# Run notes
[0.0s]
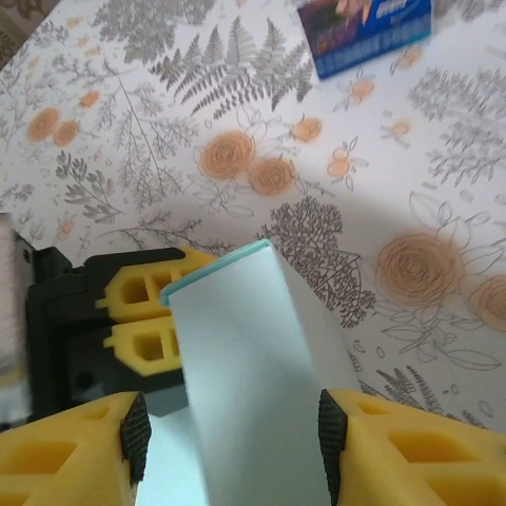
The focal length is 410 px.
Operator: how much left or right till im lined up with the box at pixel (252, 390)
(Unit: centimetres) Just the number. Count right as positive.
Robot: 0.6
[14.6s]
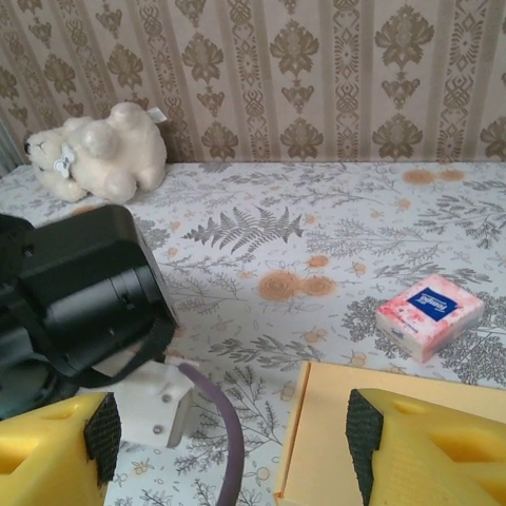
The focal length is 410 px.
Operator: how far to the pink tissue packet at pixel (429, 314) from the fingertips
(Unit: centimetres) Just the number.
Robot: 30.3
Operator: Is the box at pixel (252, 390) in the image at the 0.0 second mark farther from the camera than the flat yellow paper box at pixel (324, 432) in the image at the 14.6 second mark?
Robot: No.
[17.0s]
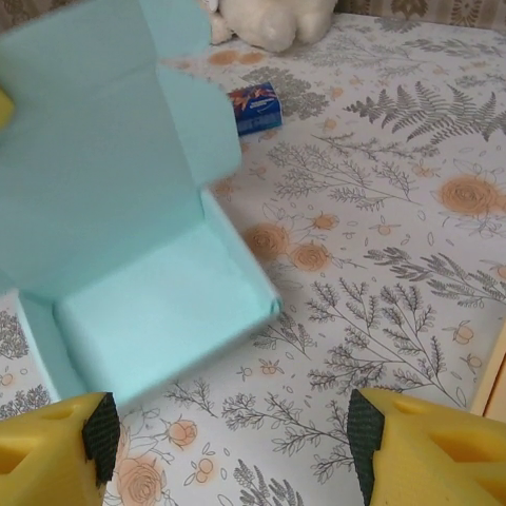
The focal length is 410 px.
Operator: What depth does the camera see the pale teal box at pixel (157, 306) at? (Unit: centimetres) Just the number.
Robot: 30.9
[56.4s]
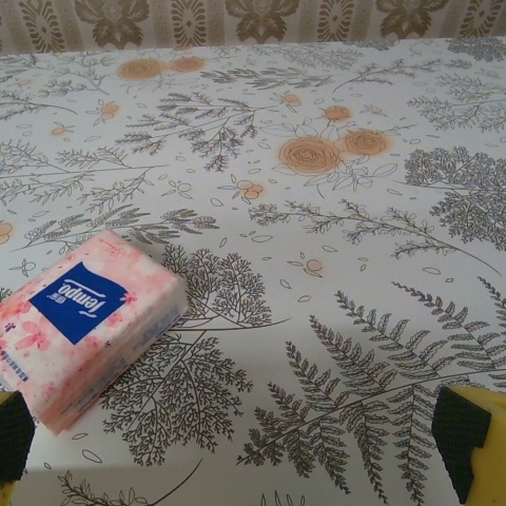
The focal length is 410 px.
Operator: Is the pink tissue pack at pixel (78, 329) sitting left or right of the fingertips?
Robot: left
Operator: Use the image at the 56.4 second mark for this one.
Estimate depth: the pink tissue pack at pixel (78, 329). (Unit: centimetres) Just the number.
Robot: 15.8
